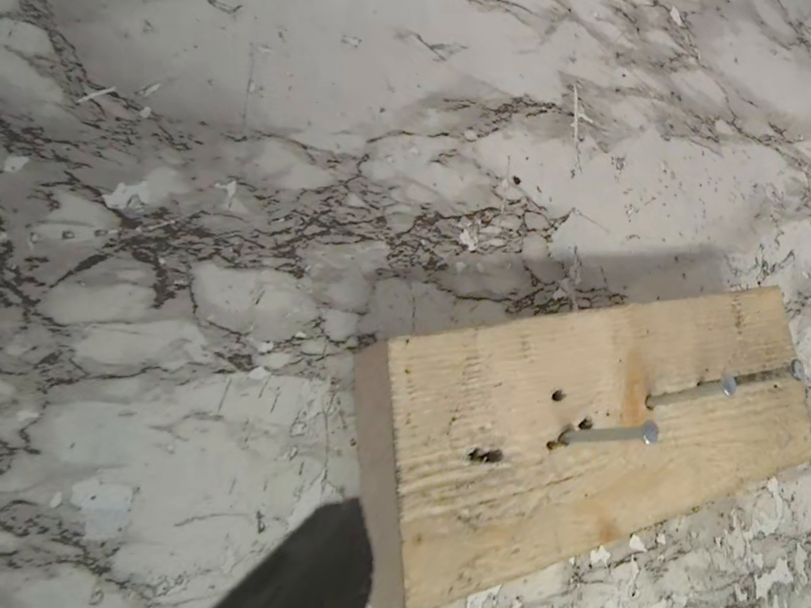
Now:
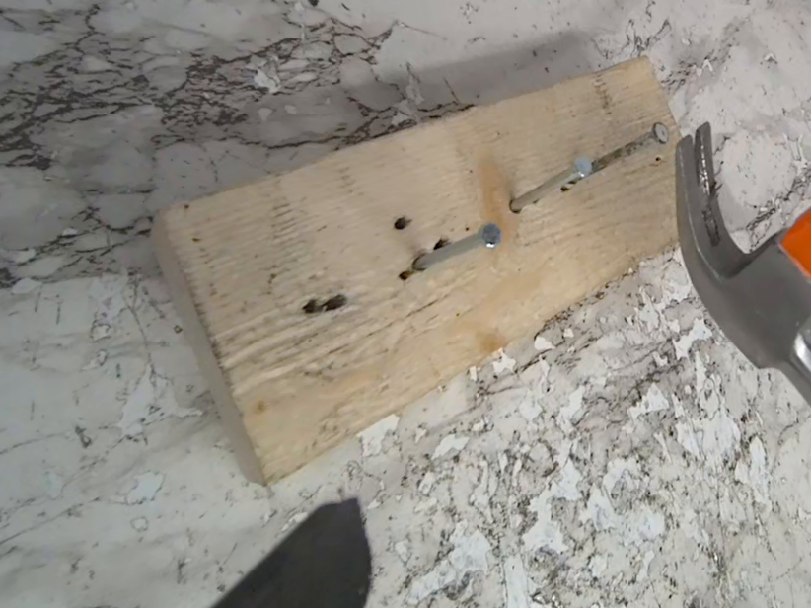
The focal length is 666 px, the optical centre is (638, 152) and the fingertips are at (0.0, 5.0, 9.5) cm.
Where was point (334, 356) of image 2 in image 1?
[483, 508]
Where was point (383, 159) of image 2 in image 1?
[555, 333]
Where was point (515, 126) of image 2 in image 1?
[661, 327]
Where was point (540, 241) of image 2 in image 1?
[665, 442]
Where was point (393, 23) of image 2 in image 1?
[571, 210]
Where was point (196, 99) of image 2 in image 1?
[415, 244]
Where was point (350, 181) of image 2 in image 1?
[527, 347]
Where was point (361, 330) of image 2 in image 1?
[508, 488]
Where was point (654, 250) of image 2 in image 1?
[759, 475]
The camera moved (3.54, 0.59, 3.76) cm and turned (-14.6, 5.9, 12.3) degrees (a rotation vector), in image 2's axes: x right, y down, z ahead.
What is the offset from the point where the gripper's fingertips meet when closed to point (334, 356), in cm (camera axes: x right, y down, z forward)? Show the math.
In image 1: (483, 508)
Lens distortion: small
Corrected for the turn = (483, 508) rotated by (14.6, -5.9, -12.3) degrees = (485, 347)
Parallax in x = 485 − 334 = 151 px
Pixels from centre = 485 − 638 = -153 px
Depth = (focal length × move right − pixels from centre × move ahead) ÷ parallax = (666 × 3.54 − (-153) × 3.76) ÷ 151 = (2357.64 − (-575.28)) ÷ 151 = 2932.92 ÷ 151 = 19.4 cm
Right of the camera ≈ -8.9 cm
Down from the camera ≈ 5.6 cm
Offset = (right, down, depth) − fingertips = (-8.9, 5.6, 19.4) − (0.0, 5.0, 9.5) = (-8.9, 0.6, 9.9) cm
Is that point where the fingertips would close? no
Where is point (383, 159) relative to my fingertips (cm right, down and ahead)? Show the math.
In image 1: (555, 333)
Lens distortion: small
Corrected for the turn = (555, 333) rotated by (14.6, -5.9, -12.3) degrees = (511, 182)
Parallax in x = 511 − 383 = 128 px
Pixels from centre = 511 − 638 = -127 px
Depth = (focal length × move right − pixels from centre × move ahead) ÷ parallax = (666 × 3.54 − (-127) × 3.76) ÷ 128 = (2357.64 − (-477.52)) ÷ 128 = 2835.16 ÷ 128 = 22.1 cm
Right of the camera = (x − centre x) × depth ÷ focal length = (383 − 638) × 22.1 ÷ 666 = -8.5 cm
Down from the camera = (y − centre y) × depth ÷ focal length = (159 − 152) × 22.1 ÷ 666 = 0.2 cm
Offset = (right, down, depth) − fingertips = (-8.5, 0.2, 22.1) − (0.0, 5.0, 9.5) = (-8.5, -4.8, 12.6) cm
Is that point where the fingertips would close? no
